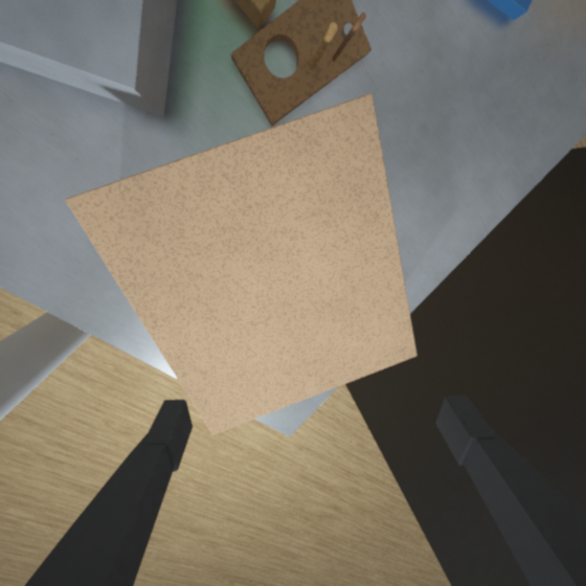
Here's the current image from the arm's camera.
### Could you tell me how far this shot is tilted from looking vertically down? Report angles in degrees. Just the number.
23

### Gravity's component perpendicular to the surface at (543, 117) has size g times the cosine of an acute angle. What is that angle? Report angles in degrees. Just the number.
0

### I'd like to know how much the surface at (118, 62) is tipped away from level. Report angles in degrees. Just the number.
0

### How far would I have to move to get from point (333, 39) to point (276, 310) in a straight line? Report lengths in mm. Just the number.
247

